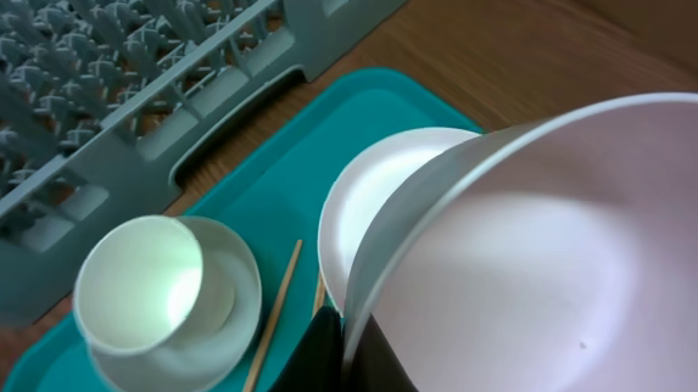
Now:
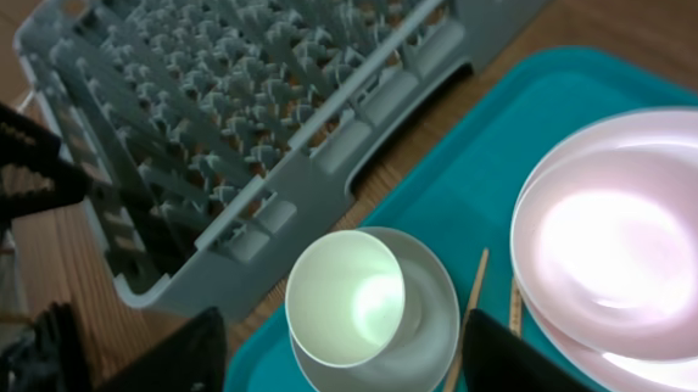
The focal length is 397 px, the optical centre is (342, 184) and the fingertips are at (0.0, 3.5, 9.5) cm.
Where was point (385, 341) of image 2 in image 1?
[180, 324]
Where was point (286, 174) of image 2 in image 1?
[95, 156]
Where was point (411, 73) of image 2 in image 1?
[241, 71]
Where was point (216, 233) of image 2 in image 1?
out of view
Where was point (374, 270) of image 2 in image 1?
[181, 258]
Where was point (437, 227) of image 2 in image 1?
[258, 220]
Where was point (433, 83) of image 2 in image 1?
[264, 84]
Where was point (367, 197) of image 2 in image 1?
[194, 190]
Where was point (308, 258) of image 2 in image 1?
[107, 243]
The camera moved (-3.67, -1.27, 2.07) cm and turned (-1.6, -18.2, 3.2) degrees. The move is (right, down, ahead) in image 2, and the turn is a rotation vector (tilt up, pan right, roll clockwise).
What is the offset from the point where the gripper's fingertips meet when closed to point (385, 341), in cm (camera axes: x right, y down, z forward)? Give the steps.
In image 1: (180, 324)
Lens distortion: small
With the camera's turn undone = (180, 324) rotated by (1.6, 18.2, -3.2) degrees = (322, 307)
Disparity in x = 322 - 385 = -63 px
Pixels from centre = 322 - 342 = -20 px
Depth = (focal length * move right - pixels from centre * move ahead) / disparity = (397 * (-3.67) - (-20) * 2.07) / (-63) = (-1456.99 - (-41.4)) / (-63) = -1415.59 / (-63) = 22.5 cm
Right of the camera = (x - centre x) * depth / focal length = (385 - 342) * 22.5 / 397 = 2.4 cm
Down from the camera = (y - centre y) * depth / focal length = (341 - 184) * 22.5 / 397 = 8.9 cm
From the fingertips = (right, down, depth) - fingertips = (2.4, 8.9, 22.5) - (0.0, 3.5, 9.5) = (2.4, 5.4, 13.0) cm
Between the fingers? no
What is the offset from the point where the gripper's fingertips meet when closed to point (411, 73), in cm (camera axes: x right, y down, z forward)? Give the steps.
In image 1: (241, 71)
Lens distortion: small
With the camera's turn undone = (241, 71) rotated by (1.6, 18.2, -3.2) degrees = (363, 65)
Disparity in x = 363 - 411 = -48 px
Pixels from centre = 363 - 342 = 21 px
Depth = (focal length * move right - pixels from centre * move ahead) / disparity = (397 * (-3.67) - 21 * 2.07) / (-48) = (-1456.99 - 43.47) / (-48) = -1500.46 / (-48) = 31.3 cm
Right of the camera = (x - centre x) * depth / focal length = (411 - 342) * 31.3 / 397 = 5.4 cm
Down from the camera = (y - centre y) * depth / focal length = (73 - 184) * 31.3 / 397 = -8.8 cm
From the fingertips = (right, down, depth) - fingertips = (5.4, -8.8, 31.3) - (0.0, 3.5, 9.5) = (5.4, -12.3, 21.8) cm
Between the fingers? no
